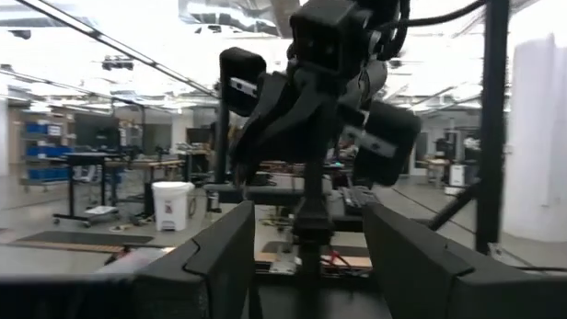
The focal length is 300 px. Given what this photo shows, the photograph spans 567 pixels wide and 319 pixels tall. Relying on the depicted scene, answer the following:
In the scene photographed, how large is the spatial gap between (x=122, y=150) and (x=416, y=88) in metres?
4.565

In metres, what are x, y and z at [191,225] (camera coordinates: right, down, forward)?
(-1.198, 0.866, 3.884)

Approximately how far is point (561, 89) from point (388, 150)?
4328mm

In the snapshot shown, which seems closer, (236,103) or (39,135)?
(236,103)

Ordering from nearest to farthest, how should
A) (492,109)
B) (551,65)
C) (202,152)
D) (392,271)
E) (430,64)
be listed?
(392,271), (492,109), (551,65), (430,64), (202,152)

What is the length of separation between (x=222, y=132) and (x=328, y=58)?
0.923 m

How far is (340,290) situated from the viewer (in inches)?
23.34

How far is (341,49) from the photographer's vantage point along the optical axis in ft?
0.723

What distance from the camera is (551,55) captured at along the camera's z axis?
327.3 centimetres

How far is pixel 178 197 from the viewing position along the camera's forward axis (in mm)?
3532

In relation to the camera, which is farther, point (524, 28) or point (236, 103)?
point (524, 28)

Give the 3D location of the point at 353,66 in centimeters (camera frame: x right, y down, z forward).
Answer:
(5.7, -7.6, 24.4)

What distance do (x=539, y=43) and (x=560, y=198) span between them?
69.63 inches

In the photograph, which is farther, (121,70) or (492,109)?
(121,70)

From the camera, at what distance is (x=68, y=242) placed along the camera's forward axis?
3.128 m

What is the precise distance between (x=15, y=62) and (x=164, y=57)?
220.3cm

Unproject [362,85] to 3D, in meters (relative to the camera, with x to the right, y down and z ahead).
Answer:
(0.070, -0.066, 0.266)

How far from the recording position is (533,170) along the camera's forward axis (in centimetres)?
343.3

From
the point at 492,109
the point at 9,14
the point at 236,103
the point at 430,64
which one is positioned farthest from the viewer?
the point at 430,64

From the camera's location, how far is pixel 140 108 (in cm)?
519.5

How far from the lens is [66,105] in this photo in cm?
498.6

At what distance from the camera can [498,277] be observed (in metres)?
0.056

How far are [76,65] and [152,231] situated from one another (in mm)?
3360
